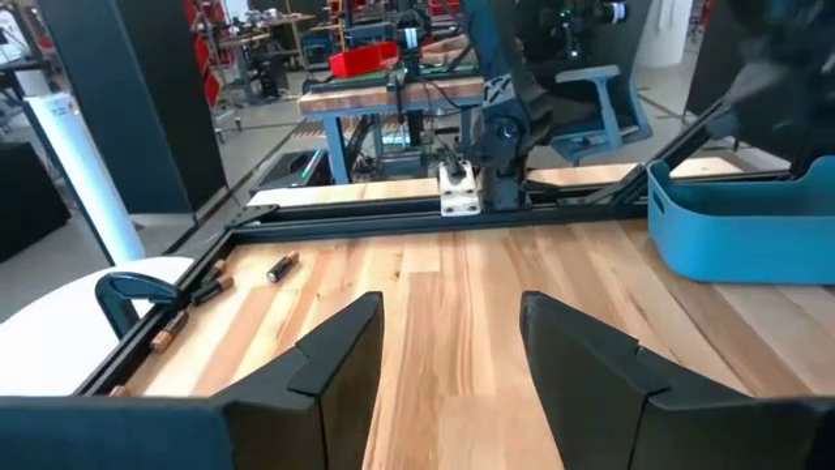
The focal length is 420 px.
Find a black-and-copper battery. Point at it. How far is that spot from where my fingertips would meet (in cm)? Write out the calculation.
Where the fingertips would meet: at (459, 312), depth: about 11.0 cm
Black-and-copper battery: at (170, 332), depth: about 40.9 cm
Ahead = object depth - fingertip depth = 40.9 - 11.0 = 29.9 cm
Right of the fingertips: about -25.4 cm
Down from the fingertips: about 7.2 cm
Distance = sqrt(ahead^2 + right^2 + down^2) = sqrt(29.9^2 + (-25.4)^2 + 7.2^2) = 39.9 cm
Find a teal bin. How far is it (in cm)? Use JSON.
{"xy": [737, 233], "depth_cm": 36.1}
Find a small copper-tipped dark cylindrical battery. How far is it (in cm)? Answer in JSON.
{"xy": [215, 286], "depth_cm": 47.0}
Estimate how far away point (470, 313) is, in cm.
40.4
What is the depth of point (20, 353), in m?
0.718
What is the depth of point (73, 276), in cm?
231.6
